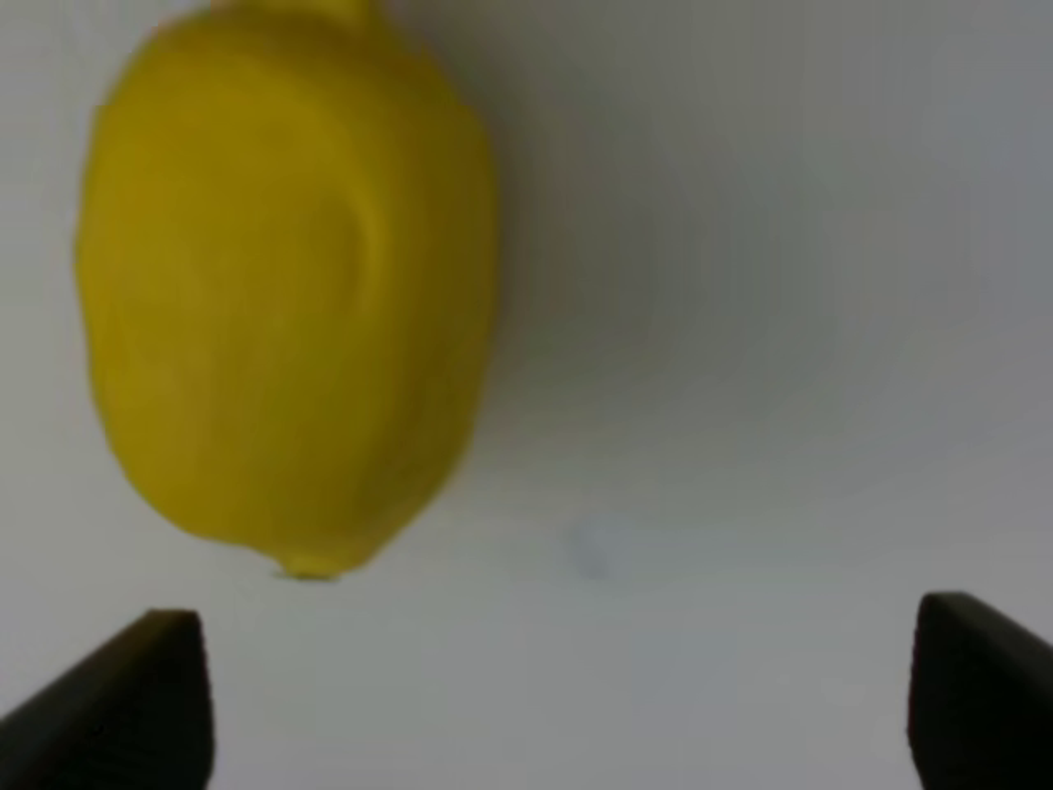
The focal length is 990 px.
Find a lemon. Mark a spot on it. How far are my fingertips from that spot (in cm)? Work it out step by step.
Where the fingertips would meet: at (561, 656), depth ≈ 12.0 cm
Lemon: at (288, 298), depth ≈ 13.1 cm
Forward = object depth - fingertip depth = 13.1 - 12.0 = 1.1 cm
Right of the fingertips ≈ -3.6 cm
Down from the fingertips ≈ -4.4 cm
Total distance = sqrt(forward^2 + right^2 + down^2) = sqrt(1.1^2 + (-3.6)^2 + (-4.4)^2) = 5.8 cm
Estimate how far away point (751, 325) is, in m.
0.20
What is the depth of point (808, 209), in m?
0.19
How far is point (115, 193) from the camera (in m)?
0.13
